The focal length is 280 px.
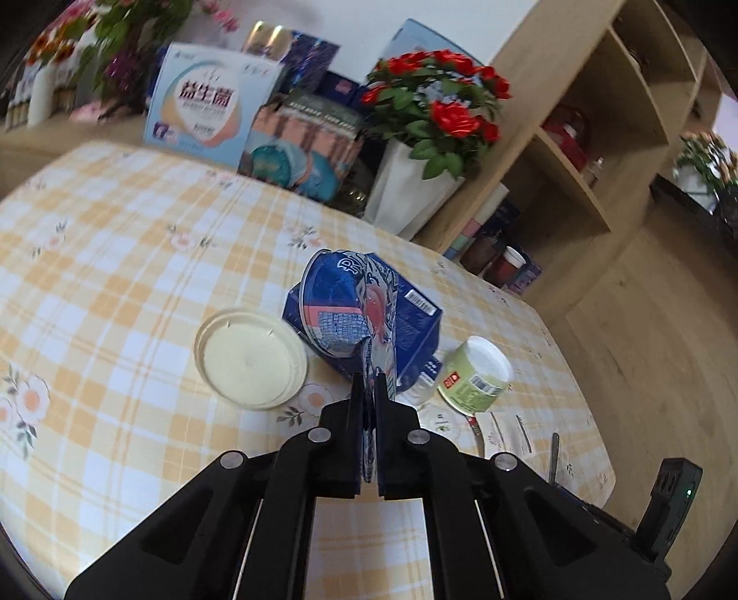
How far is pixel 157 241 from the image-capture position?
23.6 centimetres

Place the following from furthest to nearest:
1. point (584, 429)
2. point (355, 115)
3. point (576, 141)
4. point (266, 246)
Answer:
point (576, 141) > point (355, 115) > point (584, 429) > point (266, 246)

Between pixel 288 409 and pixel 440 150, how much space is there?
1.402 ft

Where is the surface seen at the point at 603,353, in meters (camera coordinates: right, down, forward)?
(0.678, 0.135, 0.596)

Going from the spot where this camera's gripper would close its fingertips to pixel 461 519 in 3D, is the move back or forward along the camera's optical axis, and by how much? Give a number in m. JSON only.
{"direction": "back", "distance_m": 0.089}

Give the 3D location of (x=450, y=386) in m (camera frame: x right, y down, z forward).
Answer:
(0.089, 0.085, 0.285)

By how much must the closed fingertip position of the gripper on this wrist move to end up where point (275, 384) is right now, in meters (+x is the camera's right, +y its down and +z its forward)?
(-0.072, 0.027, 0.080)

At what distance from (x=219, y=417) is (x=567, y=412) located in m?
0.577

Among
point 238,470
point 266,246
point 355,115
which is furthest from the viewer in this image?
point 355,115

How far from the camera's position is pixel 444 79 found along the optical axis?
331mm

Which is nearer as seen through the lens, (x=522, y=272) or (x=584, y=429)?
(x=584, y=429)

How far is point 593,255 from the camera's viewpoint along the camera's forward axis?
602 millimetres

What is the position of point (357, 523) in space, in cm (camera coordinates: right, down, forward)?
(-0.7, 15.5, 16.0)

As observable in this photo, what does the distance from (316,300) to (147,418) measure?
0.144m

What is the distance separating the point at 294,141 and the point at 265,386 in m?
0.402

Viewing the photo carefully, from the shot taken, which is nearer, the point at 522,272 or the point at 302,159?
the point at 302,159

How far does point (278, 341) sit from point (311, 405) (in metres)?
0.063

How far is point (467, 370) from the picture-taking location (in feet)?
0.897

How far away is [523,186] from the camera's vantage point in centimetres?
80.2

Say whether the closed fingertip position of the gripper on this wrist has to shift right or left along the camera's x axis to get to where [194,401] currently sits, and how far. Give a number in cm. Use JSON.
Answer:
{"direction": "left", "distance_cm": 12.1}

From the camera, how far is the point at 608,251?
585 millimetres

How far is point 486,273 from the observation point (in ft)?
2.347

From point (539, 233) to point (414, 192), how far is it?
0.567 meters

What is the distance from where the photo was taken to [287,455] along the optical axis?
0.062m

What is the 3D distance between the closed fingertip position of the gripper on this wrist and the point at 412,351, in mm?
128

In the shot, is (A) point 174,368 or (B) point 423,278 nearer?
(A) point 174,368

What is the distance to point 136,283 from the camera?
193 mm
